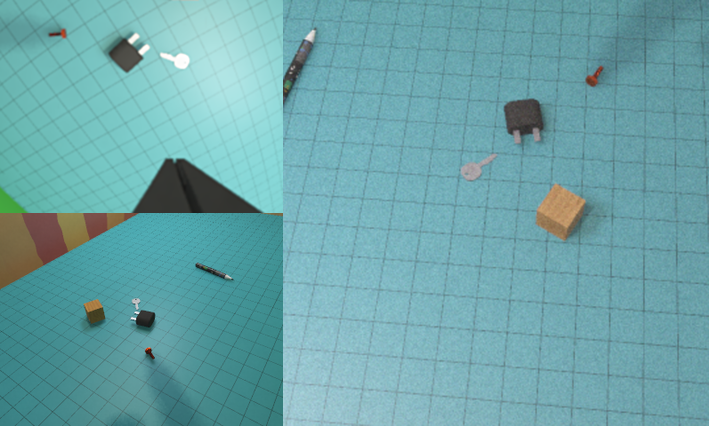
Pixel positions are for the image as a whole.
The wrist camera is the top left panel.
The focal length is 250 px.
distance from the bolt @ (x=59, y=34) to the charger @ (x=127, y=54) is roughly 10.2cm
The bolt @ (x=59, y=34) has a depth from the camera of 33.0cm.
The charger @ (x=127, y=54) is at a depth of 33.9cm.
